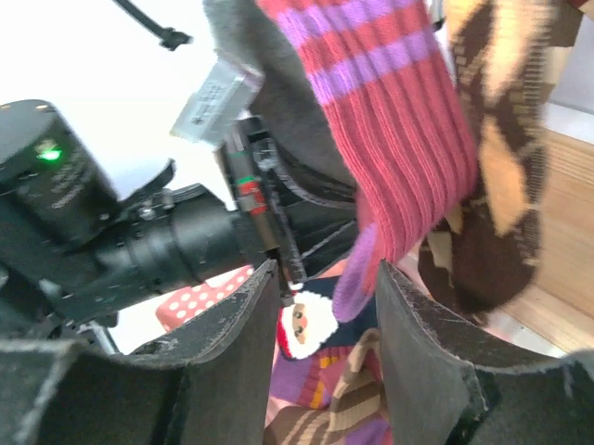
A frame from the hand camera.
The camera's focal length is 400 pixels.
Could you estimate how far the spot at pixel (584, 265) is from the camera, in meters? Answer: ~0.398 meters.
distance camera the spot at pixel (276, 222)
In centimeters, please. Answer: ~21.4 centimeters.
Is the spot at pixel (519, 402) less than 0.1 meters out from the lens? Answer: Yes.
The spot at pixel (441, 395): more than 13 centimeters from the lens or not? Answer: No.
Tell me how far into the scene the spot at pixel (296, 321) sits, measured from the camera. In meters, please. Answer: ~0.400 meters.
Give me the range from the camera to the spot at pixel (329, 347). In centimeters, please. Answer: ~38.8 centimeters.
